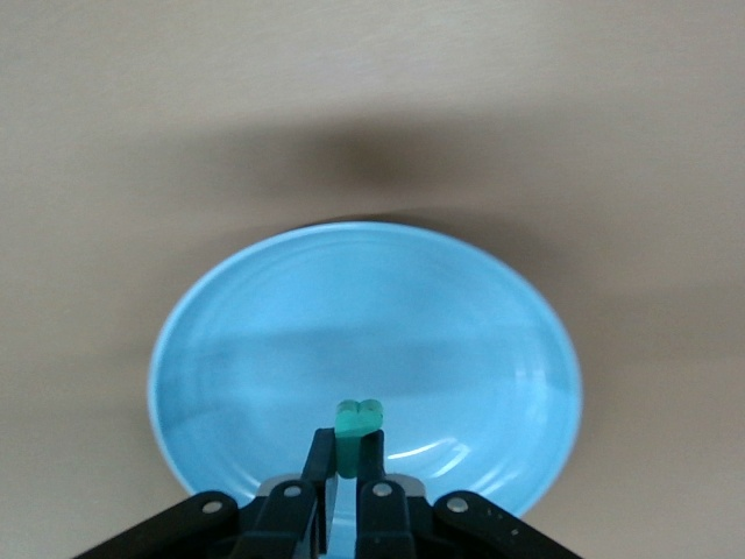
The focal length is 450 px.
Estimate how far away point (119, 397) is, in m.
0.235
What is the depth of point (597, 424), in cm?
24.2
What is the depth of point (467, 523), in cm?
10.2
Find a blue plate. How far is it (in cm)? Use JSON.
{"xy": [324, 315], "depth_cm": 20.8}
